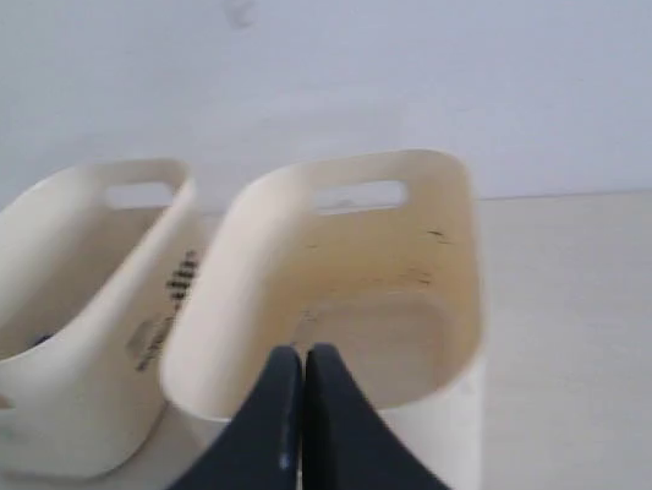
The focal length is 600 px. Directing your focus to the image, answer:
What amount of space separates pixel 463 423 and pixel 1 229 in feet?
1.343

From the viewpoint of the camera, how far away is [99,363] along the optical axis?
0.405m

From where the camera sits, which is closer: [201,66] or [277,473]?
[277,473]

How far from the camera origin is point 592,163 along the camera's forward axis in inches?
22.80

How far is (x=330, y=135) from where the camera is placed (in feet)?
2.044

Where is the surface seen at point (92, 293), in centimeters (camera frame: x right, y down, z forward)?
(-23.2, 4.8, 59.7)

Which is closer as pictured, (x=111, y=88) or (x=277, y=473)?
(x=277, y=473)

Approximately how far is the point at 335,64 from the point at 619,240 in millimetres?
301

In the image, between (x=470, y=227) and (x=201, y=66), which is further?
(x=201, y=66)

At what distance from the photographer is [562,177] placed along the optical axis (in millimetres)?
596

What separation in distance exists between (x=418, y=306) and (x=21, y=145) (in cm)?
52.5

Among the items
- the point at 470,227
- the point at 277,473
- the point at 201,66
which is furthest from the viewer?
the point at 201,66

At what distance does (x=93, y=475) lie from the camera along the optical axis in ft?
1.500

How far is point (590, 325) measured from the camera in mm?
475

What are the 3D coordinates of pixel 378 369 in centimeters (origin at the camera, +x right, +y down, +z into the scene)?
(4.1, 9.8, 48.2)

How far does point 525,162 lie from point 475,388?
0.344m

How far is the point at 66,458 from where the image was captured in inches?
17.57

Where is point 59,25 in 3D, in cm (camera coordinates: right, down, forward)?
(-27.3, -22.5, 60.8)

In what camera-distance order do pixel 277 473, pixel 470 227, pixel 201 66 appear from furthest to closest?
pixel 201 66, pixel 470 227, pixel 277 473

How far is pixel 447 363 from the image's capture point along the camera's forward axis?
1.542 feet

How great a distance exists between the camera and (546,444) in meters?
0.404

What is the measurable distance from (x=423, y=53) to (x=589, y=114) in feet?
0.517
